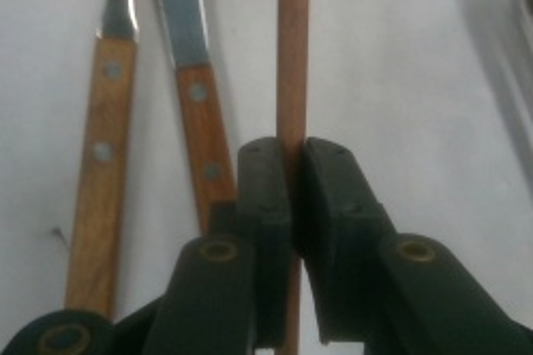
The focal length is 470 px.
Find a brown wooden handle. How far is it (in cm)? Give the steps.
Pixel: (90, 268)
Edge pixels: (79, 174), (124, 179)
Apparent span = sqrt((124 - 79)^2 + (179 - 174)^2) = 45 px
Real span ≈ 1.4 cm
Depth = focal length * real span / apparent span = 470 * 1.4 / 45 = 14.6 cm
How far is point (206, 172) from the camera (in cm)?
15.8
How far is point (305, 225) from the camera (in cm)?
8.9
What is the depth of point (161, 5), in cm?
16.1
